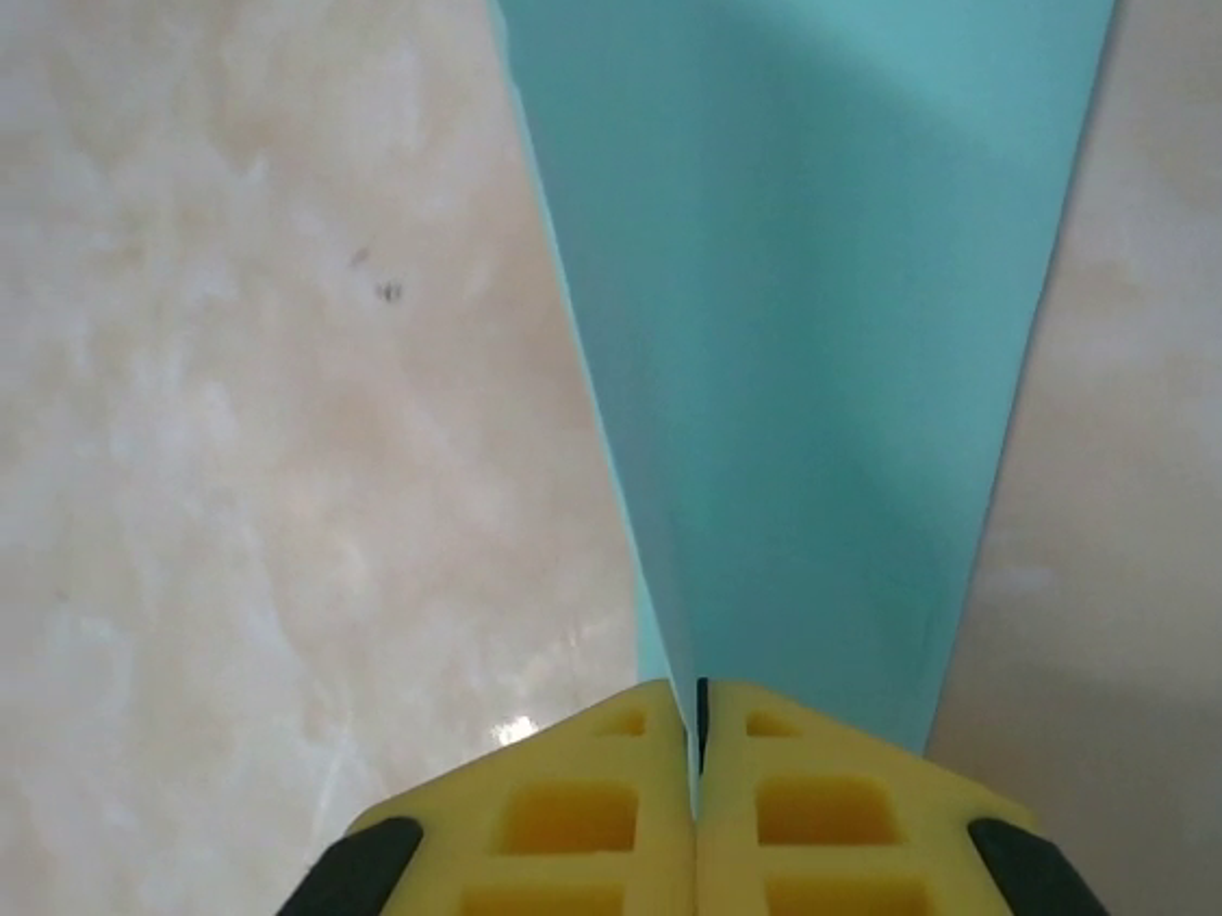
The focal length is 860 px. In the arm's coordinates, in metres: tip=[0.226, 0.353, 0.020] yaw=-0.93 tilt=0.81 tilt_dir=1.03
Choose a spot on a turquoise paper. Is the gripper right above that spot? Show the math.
Turquoise paper: pixel (804, 85)
Spot straight below the gripper: (731, 720)
Offset right in the image ≈ 0.014 m
Offset up in the image ≈ 0.083 m
Image right, in the arm's axes = (cos(yaw), sin(yaw)) = (cos(-0.93), sin(-0.93)) = (0.598, -0.802)
Image up, in the arm's axes = (-sin(yaw), cos(yaw)) = (0.802, 0.598)
Move = offset right × image right + offset up × image up = 0.014 × (0.598, -0.802) + 0.083 × (0.802, 0.598) = (0.075, 0.038) m
Target = tip + move = (0.226, 0.353) + (0.075, 0.038) = (0.301, 0.391) m
Distance to move = √(0.075² + 0.038²) = 0.084 m
Lined up (within 0.02 m)? 0.084 ≥ 0.02, so no
